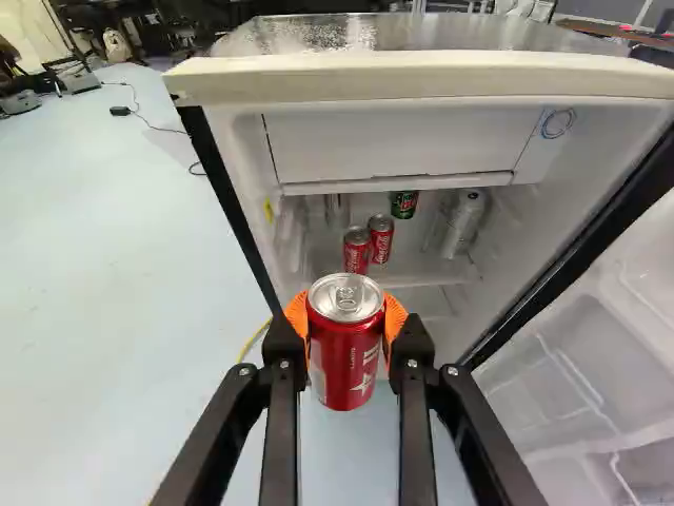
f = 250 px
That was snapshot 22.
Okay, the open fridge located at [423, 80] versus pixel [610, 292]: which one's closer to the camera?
open fridge located at [423, 80]
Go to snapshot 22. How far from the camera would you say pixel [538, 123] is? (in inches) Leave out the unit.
12.0
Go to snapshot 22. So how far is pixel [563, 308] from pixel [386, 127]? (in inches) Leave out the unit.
12.4
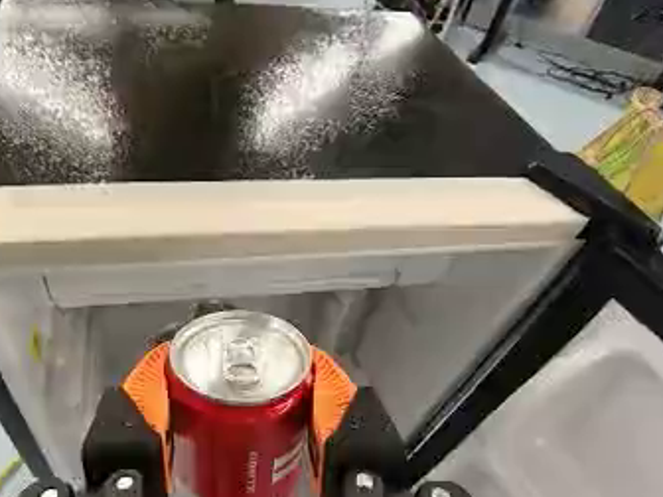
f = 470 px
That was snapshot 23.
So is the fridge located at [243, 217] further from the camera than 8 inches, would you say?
Yes.
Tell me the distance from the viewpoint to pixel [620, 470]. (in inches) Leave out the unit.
14.3
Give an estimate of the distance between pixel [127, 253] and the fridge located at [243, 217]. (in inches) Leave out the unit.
2.8
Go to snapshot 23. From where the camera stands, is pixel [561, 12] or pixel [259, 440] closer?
pixel [259, 440]
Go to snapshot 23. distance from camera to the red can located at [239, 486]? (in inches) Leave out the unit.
6.7
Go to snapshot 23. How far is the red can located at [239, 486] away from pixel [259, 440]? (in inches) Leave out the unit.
1.0
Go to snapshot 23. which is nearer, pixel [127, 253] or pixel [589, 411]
pixel [127, 253]
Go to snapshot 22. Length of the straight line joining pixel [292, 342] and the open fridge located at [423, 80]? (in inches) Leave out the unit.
8.2
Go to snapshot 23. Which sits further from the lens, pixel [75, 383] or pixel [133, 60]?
pixel [75, 383]
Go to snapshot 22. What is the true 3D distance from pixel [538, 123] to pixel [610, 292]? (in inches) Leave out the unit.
8.4
